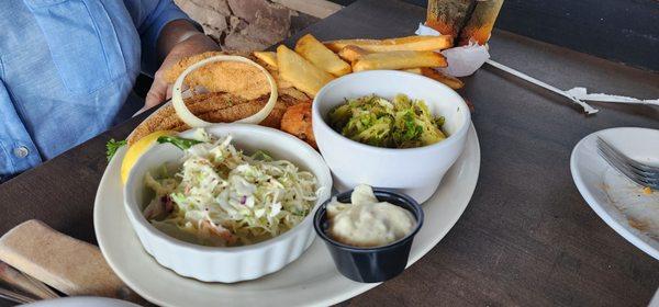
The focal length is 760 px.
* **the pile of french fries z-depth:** 0.584 m
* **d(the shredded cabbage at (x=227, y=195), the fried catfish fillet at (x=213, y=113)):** 0.107 m
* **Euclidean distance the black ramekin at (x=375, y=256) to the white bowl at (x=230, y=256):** 0.081 m
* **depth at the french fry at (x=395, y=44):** 0.618 m
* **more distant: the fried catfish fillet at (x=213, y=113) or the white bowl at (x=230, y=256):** The fried catfish fillet
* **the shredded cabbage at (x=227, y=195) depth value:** 0.468 m
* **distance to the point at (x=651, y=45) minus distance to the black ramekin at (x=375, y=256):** 0.323 m
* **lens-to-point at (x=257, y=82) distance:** 0.572 m
